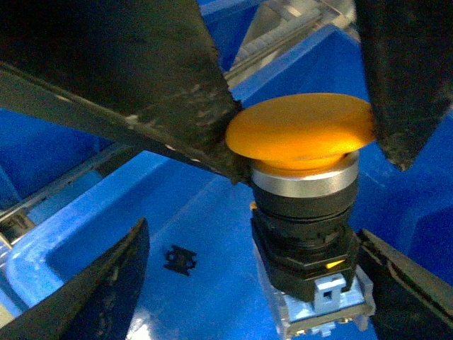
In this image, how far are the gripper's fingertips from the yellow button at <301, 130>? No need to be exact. It's 5 cm.
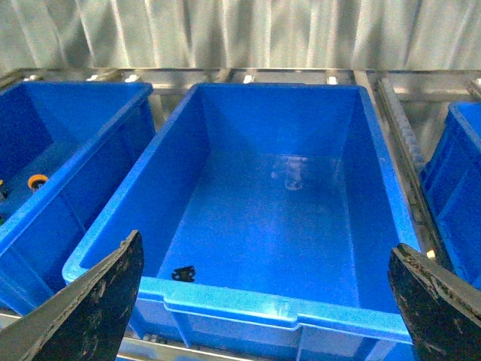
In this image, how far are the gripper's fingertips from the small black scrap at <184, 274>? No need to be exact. It's 41 cm.
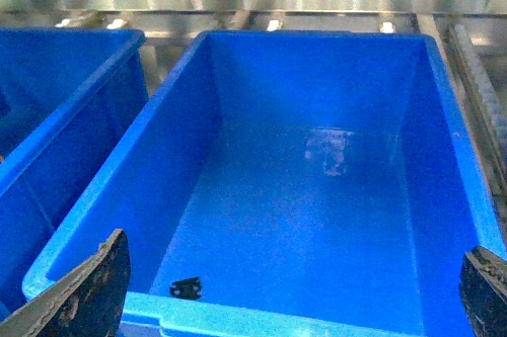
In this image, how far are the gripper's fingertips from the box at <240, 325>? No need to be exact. It's 18 cm.
